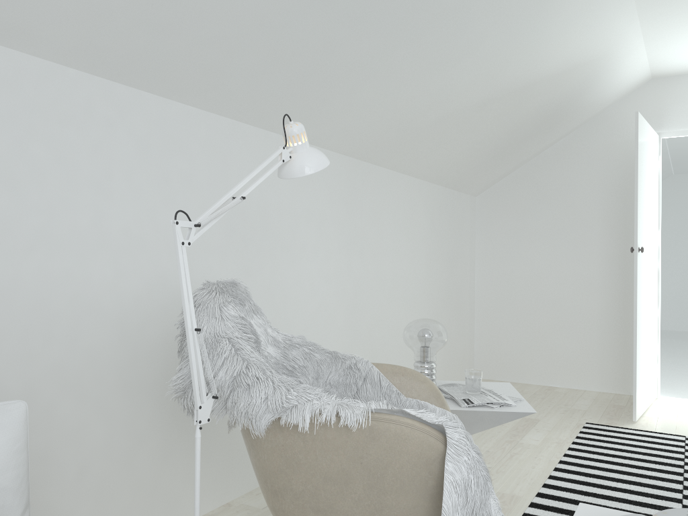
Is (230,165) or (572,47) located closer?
(230,165)

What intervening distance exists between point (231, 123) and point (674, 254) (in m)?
9.03

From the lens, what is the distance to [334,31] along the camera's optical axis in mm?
2318

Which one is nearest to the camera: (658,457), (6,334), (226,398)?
(226,398)

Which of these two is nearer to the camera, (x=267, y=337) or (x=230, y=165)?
(x=267, y=337)

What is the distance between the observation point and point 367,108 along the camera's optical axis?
2.99 metres

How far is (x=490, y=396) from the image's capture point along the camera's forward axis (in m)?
2.19

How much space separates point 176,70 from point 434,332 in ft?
4.50

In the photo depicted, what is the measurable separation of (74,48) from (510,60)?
229 cm

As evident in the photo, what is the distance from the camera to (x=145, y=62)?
200 centimetres

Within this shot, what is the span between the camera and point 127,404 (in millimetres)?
2069

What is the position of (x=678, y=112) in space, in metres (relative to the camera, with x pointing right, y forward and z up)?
(2.56, 4.56, 1.11)

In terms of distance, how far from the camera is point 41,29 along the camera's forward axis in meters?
1.70

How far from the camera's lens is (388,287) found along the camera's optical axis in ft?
12.6

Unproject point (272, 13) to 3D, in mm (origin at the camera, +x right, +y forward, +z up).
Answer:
(-249, 2072, 852)

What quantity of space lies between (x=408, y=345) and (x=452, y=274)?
2.54 metres

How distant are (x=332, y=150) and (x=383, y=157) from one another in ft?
1.64

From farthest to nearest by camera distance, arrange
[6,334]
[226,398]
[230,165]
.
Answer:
1. [230,165]
2. [6,334]
3. [226,398]

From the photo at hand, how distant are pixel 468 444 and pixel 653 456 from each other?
2.38m

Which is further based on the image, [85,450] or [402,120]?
[402,120]

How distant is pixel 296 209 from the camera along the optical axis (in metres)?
2.94

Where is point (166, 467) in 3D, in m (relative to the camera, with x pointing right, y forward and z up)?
(-0.66, 2.22, -0.78)

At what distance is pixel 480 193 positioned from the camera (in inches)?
210
